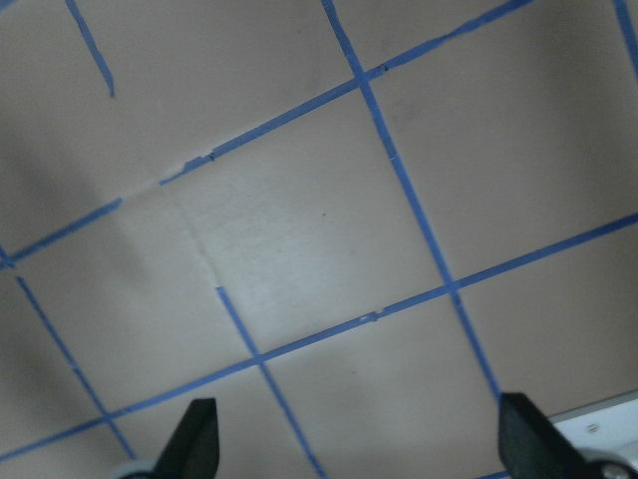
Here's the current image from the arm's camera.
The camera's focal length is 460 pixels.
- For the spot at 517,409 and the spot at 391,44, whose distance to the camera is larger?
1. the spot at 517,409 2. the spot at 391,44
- 2
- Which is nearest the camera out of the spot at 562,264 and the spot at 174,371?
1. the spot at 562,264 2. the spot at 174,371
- 1
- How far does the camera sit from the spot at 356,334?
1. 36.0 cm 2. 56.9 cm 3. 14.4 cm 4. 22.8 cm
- 2
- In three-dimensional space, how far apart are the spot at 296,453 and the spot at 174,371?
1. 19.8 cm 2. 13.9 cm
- 1
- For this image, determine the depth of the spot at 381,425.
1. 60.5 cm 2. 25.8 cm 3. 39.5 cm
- 1
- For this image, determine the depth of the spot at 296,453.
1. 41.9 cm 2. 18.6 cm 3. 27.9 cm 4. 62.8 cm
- 4
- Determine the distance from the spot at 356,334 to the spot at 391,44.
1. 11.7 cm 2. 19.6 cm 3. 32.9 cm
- 3
